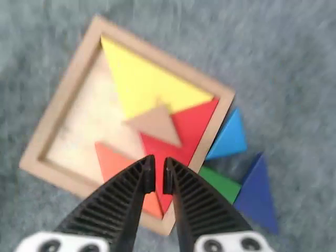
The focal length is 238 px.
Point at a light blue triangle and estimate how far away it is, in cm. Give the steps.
Pixel: (228, 137)
Opposite edges: (219, 132), (246, 149)
Size in the image = sqrt((246 - 219)^2 + (149 - 132)^2) = 32 px
Physical size: about 2.5 cm
Distance = focal length * physical size / size in the image = 238 * 2.5 / 32 = 18.6 cm
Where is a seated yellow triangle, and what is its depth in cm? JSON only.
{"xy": [142, 83], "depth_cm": 18.5}
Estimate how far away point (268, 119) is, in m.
0.202
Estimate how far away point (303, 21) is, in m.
0.206
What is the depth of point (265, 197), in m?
0.192
